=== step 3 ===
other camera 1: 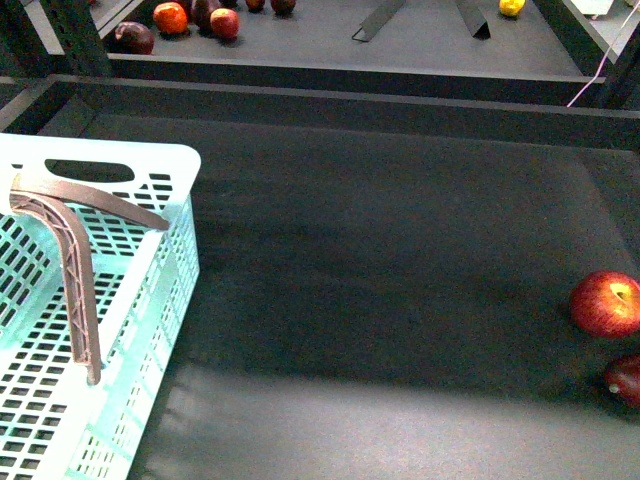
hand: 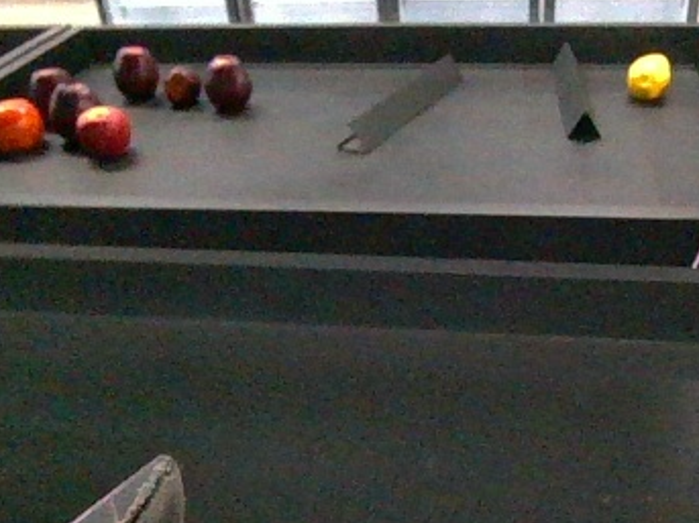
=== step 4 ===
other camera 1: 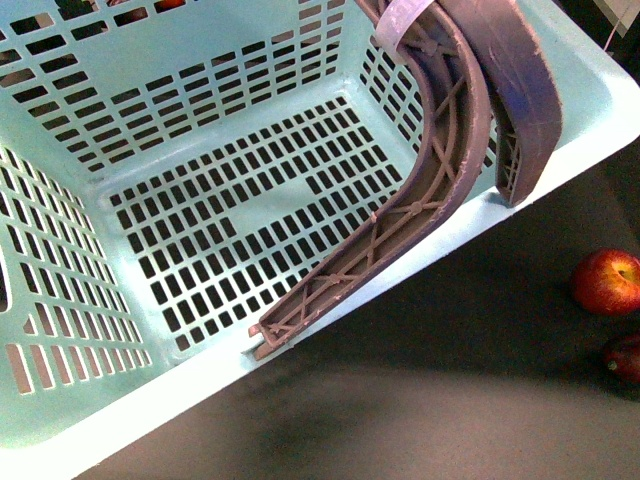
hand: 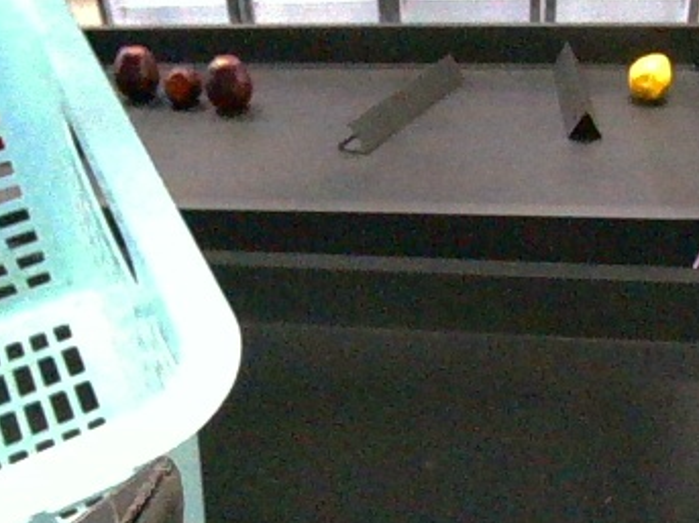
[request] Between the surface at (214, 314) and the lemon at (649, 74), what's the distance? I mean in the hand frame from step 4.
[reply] Straight line: 45 inches.
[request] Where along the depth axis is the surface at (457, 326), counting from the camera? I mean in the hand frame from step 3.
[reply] 31 inches or so.
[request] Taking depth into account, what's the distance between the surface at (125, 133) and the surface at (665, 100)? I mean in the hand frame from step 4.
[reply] 44 inches or so.
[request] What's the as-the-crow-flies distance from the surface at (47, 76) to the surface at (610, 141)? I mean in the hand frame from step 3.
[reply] Close to 35 inches.
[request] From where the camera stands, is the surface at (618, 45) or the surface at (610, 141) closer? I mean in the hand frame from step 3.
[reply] The closer one is the surface at (610, 141).
